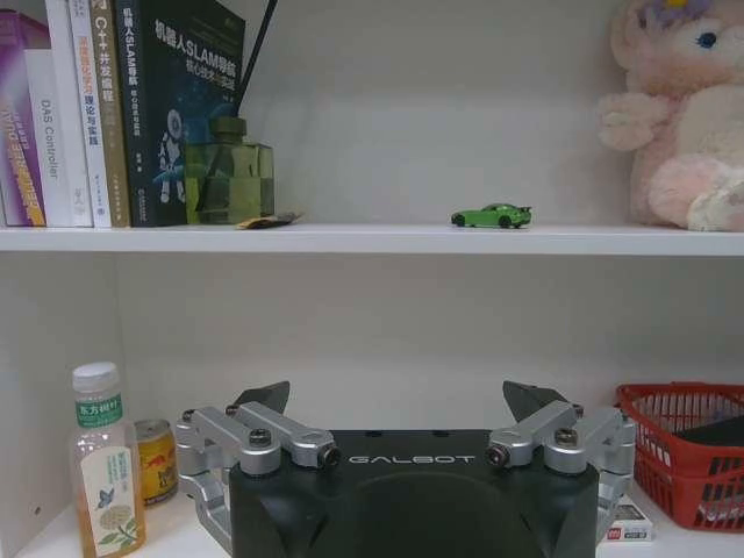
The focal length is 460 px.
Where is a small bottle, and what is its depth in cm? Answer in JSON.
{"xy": [104, 466], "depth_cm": 45.4}
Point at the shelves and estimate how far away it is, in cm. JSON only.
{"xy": [400, 400], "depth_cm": 67.9}
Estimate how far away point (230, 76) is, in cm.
57.7
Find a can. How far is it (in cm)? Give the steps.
Position in the image: (155, 458)
Edge pixels: (153, 420), (161, 500)
Apparent span = √((161 − 153)² + (500 − 420)²) = 80 px
Physical span ≈ 9.8 cm
Depth = focal length × physical span / apparent span = 460 × 9.8 / 80 = 56.4 cm
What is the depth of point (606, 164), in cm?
61.1
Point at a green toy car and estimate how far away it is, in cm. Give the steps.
Position in the image: (492, 217)
Edge pixels: (451, 216), (531, 216)
Apparent span = 531 − 451 = 80 px
Physical span ≈ 8.1 cm
Depth = focal length × physical span / apparent span = 460 × 8.1 / 80 = 46.6 cm
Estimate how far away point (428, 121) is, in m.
0.607
